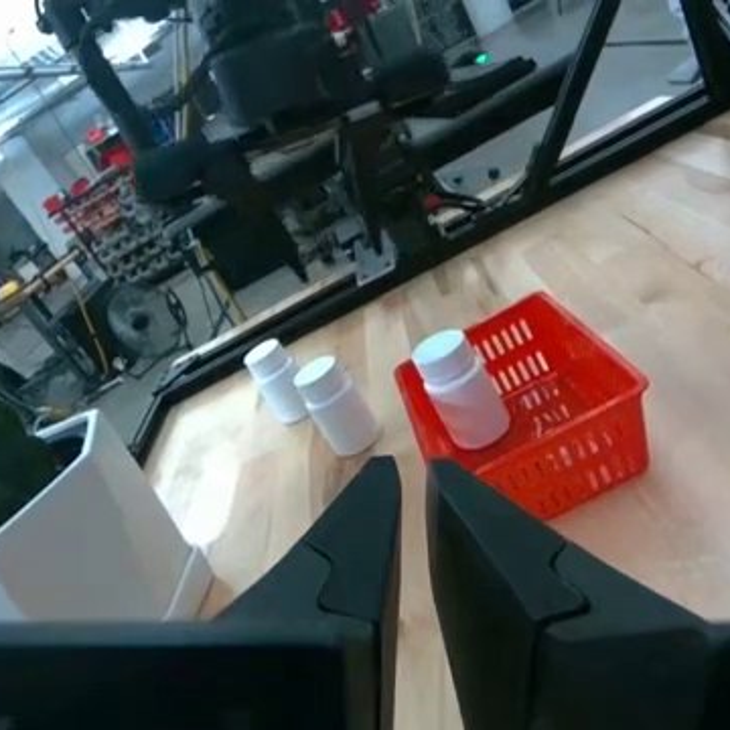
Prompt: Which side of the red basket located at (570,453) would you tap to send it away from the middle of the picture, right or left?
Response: Left.

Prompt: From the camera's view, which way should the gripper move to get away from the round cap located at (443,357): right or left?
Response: Left.

